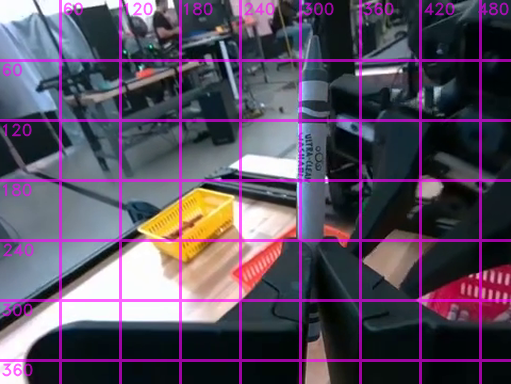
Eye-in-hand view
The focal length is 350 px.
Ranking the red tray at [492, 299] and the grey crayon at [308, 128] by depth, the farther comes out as the red tray.
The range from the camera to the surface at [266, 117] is 420 cm.
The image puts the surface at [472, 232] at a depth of 14 cm.
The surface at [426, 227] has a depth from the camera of 50 cm.
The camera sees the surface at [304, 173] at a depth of 10 cm.
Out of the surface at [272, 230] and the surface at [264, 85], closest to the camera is the surface at [272, 230].
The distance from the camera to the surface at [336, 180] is 58 cm.
